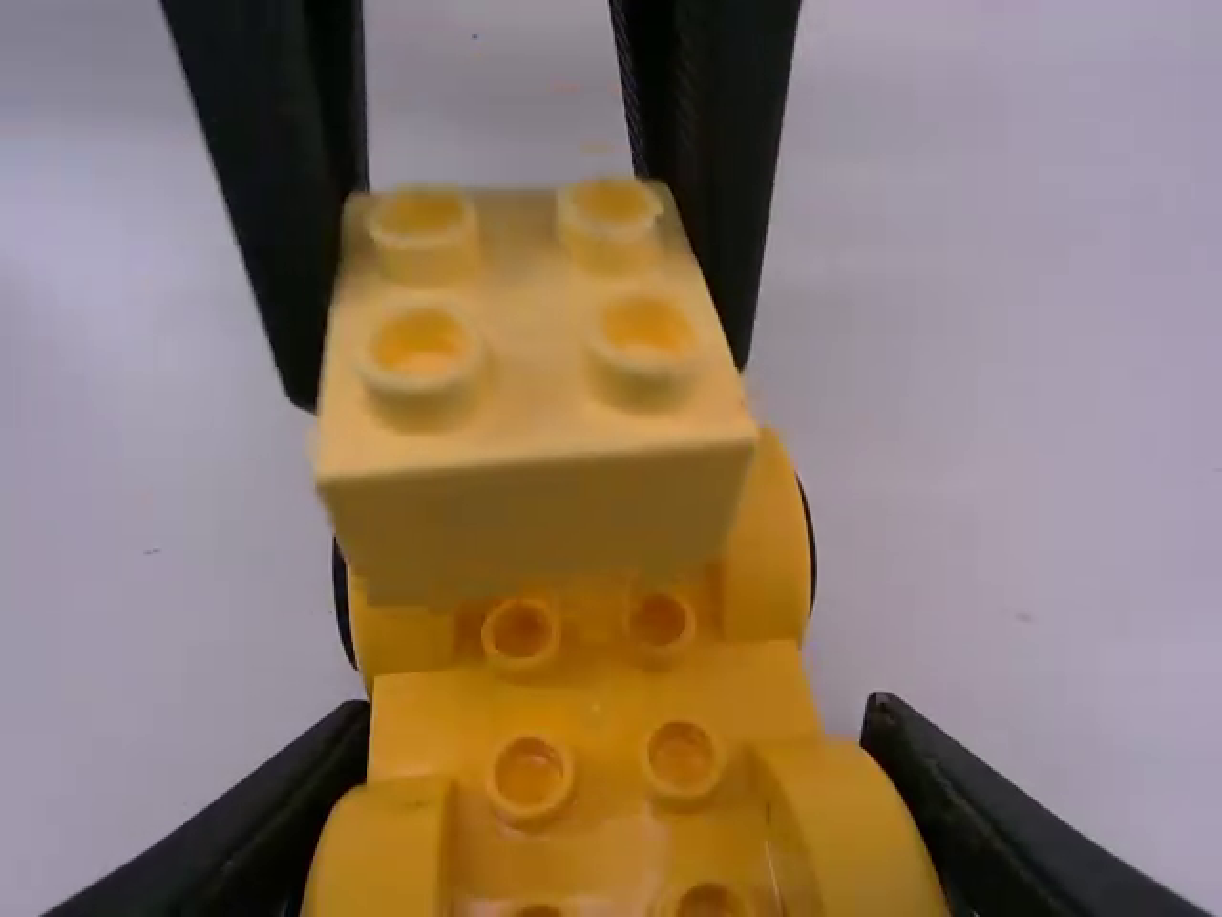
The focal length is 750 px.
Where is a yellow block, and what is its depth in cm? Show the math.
Location: (537, 419)
Endpoints: (319, 411), (730, 359)
Apparent size = √((730 - 319)² + (411 - 359)²) = 414 px
Actual size ≈ 3.2 cm
Distance = focal length · actual size / apparent size = 750 · 3.2 / 414 = 5.8 cm
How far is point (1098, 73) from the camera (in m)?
0.244
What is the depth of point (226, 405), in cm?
14.5
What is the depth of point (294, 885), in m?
0.071
